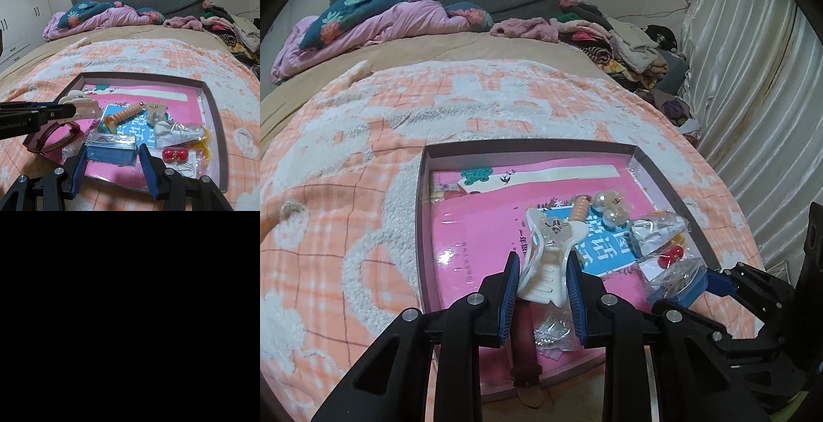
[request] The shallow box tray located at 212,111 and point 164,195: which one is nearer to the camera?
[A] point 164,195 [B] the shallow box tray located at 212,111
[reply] A
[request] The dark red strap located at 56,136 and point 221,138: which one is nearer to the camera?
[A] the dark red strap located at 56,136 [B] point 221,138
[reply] B
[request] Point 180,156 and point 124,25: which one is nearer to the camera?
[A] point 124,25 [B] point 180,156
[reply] B
